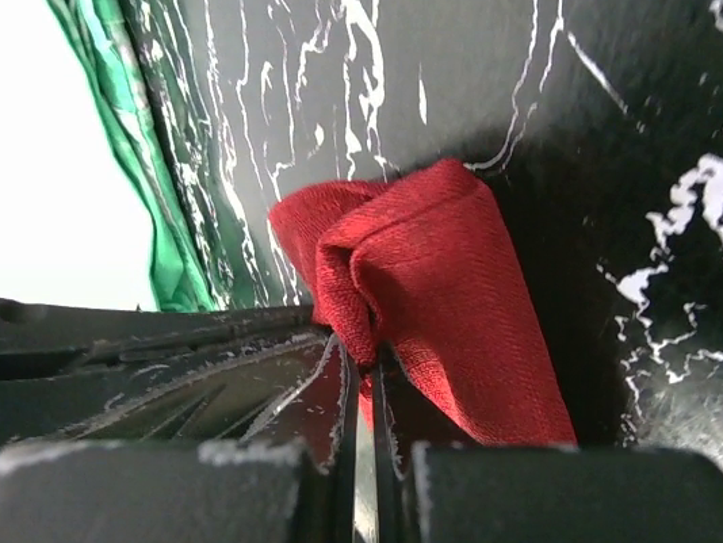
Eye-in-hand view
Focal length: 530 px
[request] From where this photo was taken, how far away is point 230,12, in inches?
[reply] 8.2 inches.
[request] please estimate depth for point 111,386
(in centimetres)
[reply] 12.3 centimetres.
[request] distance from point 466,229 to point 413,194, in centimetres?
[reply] 1.4 centimetres.
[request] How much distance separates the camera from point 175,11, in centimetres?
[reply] 25.9 centimetres.
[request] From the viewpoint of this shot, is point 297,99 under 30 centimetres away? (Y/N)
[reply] Y.
